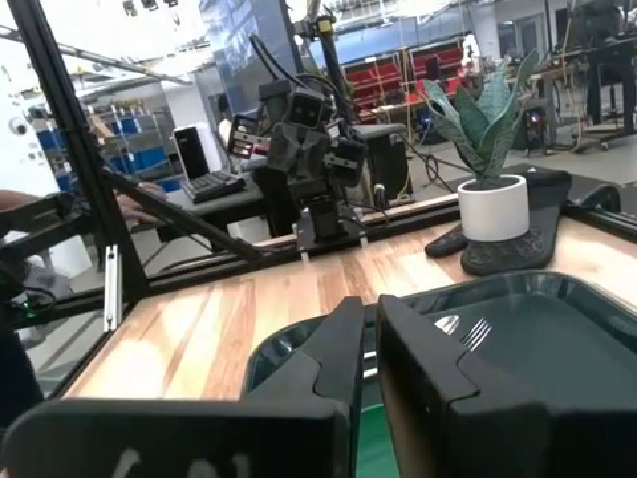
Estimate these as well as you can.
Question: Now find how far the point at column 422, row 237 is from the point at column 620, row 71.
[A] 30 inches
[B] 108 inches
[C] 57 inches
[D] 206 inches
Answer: [D]

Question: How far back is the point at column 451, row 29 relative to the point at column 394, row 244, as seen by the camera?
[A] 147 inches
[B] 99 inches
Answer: [A]

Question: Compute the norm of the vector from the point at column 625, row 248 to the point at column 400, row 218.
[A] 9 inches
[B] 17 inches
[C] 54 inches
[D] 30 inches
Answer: [B]

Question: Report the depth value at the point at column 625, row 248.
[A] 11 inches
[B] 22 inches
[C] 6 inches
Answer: [B]

